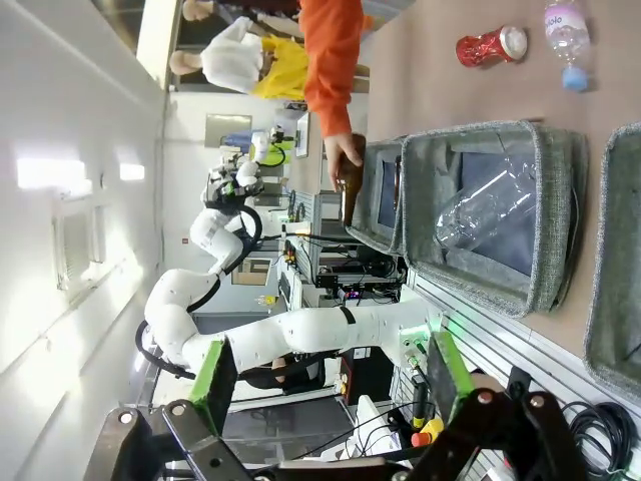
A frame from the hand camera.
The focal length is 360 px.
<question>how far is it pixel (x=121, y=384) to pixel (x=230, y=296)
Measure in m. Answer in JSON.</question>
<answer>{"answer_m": 2.14}</answer>
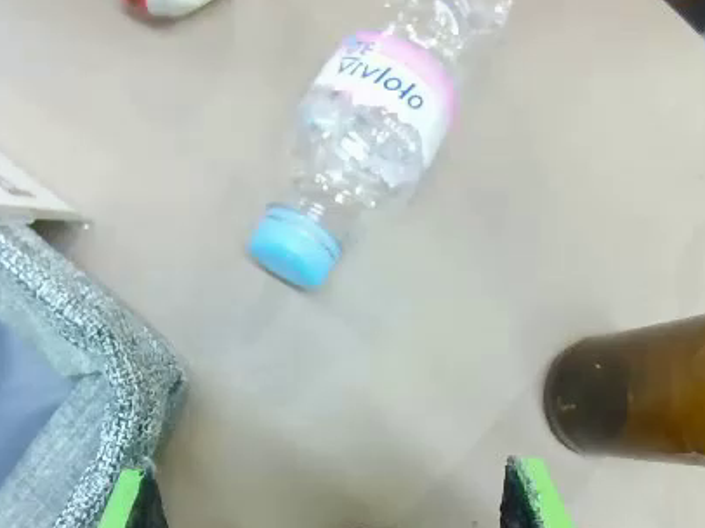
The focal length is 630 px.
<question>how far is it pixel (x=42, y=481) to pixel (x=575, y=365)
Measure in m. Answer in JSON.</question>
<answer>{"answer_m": 0.21}</answer>
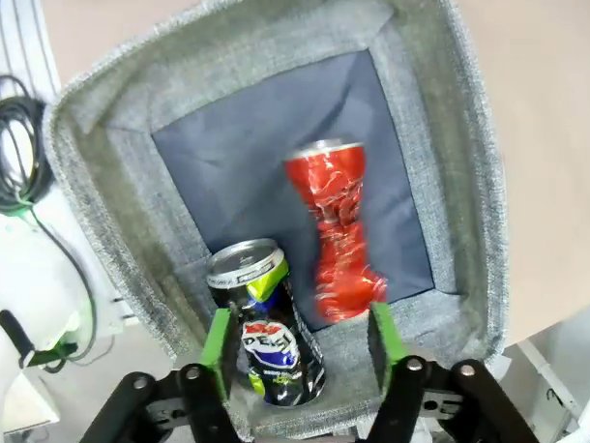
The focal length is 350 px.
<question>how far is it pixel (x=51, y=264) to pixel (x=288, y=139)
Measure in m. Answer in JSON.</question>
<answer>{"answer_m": 0.34}</answer>
